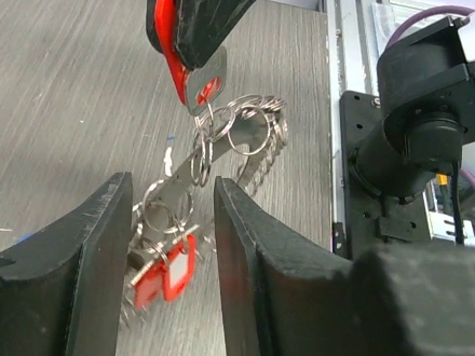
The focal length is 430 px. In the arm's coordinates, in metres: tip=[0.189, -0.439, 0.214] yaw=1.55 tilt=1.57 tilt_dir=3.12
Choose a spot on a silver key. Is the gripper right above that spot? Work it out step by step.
Silver key: pixel (204, 84)
Spot straight below the gripper: (151, 332)
Error right in the picture ≈ 0.010 m
Error up in the picture ≈ 0.022 m
Picture right, in the arm's axes = (cos(yaw), sin(yaw)) = (cos(1.55), sin(1.55)) = (0.021, 1.000)
Picture up, in the arm's axes = (-sin(yaw), cos(yaw)) = (-1.000, 0.021)
Move = error right × picture right + error up × picture up = 0.010 × (0.021, 1.000) + 0.022 × (-1.000, 0.021) = (-0.022, 0.010) m
New position = tip + move = (0.189, -0.439) + (-0.022, 0.010) = (0.167, -0.429) m
Distance to move = √((-0.022)² + 0.010²) = 0.024 m
Lined up (within 0.02 m)? 0.024 ≥ 0.02, so no
